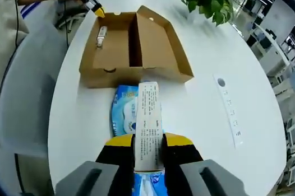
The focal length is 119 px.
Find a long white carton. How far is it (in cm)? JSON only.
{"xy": [148, 124], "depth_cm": 11.7}
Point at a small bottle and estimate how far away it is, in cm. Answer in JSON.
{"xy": [101, 36], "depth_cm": 39.3}
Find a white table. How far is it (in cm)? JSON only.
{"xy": [205, 101], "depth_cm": 34.9}
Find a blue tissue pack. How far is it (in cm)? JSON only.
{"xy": [126, 115], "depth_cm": 25.1}
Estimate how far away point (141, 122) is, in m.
0.12
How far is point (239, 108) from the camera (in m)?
0.35
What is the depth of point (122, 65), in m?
0.37
